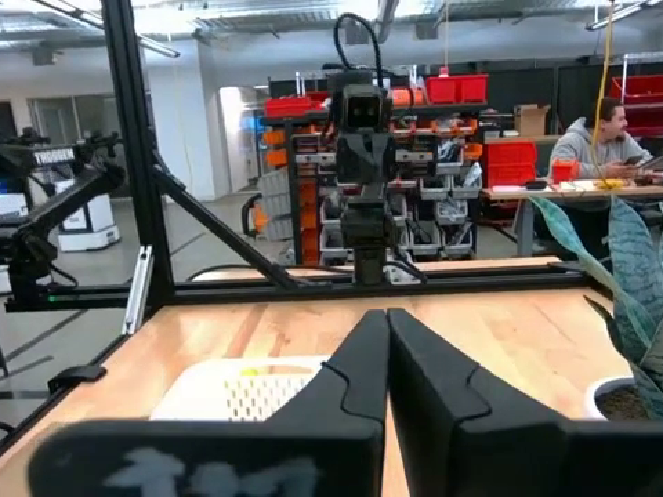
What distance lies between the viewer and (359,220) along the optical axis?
70.2cm

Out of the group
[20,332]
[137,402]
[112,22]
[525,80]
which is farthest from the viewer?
[525,80]

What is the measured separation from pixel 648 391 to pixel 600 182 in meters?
2.173

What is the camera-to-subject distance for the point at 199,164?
454.4 cm

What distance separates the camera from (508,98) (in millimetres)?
3612

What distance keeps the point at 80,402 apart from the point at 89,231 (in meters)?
3.649

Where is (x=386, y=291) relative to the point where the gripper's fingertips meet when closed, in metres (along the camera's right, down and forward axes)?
(0.075, 0.050, 0.604)

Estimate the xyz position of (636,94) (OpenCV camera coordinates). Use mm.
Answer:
(2404, -1215, 3460)

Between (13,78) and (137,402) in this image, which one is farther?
(13,78)

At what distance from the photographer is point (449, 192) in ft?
6.620

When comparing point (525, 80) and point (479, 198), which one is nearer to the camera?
point (479, 198)

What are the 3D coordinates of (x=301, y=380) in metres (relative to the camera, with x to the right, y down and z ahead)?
(-0.024, 0.109, 0.372)

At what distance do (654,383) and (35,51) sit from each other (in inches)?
199.37

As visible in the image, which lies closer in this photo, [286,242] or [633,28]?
[286,242]

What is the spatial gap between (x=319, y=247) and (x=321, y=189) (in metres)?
0.321

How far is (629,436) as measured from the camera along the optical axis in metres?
0.033

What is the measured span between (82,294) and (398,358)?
78.0cm

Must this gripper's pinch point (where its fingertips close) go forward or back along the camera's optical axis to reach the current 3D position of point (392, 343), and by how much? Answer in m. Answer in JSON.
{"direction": "back", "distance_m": 0.024}

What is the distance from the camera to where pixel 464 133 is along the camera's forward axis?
1.980 metres

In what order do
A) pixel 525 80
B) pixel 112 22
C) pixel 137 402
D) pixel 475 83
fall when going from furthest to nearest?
pixel 525 80 → pixel 475 83 → pixel 112 22 → pixel 137 402

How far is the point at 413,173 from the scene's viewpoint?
2.042 meters

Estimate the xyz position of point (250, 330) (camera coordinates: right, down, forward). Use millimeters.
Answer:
(-112, 114, 625)

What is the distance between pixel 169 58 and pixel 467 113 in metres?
3.452

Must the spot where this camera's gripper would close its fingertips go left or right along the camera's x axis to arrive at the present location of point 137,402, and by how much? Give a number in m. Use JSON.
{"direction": "left", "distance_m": 0.213}

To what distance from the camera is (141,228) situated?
27.17 inches

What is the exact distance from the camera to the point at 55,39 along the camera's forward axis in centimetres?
403.3

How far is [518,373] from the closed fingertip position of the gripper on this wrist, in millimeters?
437
